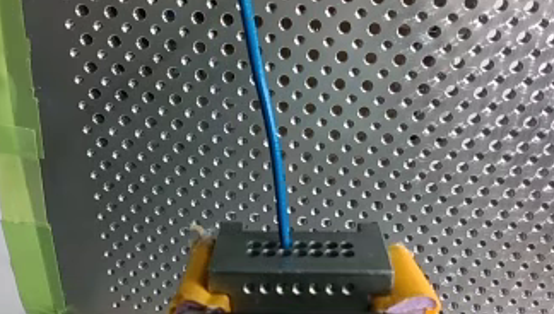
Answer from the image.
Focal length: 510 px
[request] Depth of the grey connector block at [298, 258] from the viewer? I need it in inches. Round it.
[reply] 5 inches
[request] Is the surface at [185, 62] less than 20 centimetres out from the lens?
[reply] no
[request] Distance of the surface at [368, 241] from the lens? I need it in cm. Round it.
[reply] 13 centimetres
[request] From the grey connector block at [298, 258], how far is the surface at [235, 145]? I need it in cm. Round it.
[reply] 28 centimetres
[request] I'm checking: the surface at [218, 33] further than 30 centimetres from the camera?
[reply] yes
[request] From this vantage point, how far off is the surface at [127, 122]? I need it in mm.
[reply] 404 millimetres
